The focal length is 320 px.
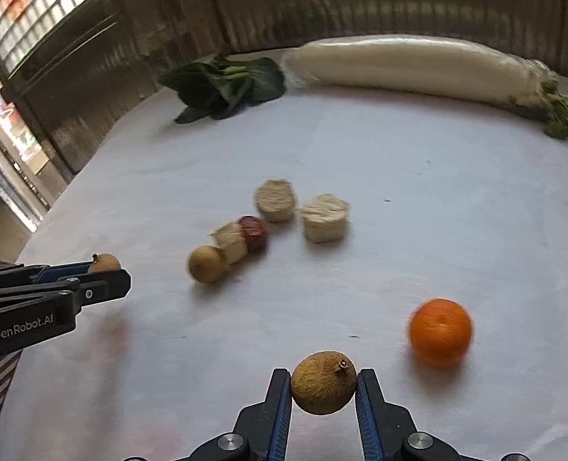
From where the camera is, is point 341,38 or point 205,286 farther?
point 341,38

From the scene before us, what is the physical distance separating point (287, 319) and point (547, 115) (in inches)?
12.80

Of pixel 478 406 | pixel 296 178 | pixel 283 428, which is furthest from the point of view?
pixel 296 178

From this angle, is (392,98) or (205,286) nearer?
(205,286)

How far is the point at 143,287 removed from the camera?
225mm

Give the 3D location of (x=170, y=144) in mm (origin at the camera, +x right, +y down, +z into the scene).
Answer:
(-143, -112, 384)

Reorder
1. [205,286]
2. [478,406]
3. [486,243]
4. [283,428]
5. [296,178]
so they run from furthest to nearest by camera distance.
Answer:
[296,178], [205,286], [486,243], [478,406], [283,428]

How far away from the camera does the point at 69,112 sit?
824 mm

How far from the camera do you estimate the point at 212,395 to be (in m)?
0.155

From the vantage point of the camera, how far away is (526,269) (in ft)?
0.505

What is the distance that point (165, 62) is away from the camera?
24.66 inches

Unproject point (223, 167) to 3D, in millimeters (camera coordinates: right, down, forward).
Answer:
(-58, -61, 303)

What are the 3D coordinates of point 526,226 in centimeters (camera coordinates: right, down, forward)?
(16.0, -1.1, 17.4)

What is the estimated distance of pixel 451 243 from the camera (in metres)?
0.181

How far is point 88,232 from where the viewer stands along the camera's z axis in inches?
12.24

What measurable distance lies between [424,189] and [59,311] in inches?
9.22

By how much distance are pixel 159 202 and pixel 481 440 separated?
0.310 metres

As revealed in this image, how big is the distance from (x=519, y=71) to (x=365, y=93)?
0.572 feet

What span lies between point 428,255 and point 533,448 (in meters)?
0.125

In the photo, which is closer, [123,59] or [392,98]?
[392,98]

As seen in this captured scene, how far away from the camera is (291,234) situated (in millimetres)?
219

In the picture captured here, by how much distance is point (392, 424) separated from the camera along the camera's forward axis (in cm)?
7.4

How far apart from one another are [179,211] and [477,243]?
0.233 meters
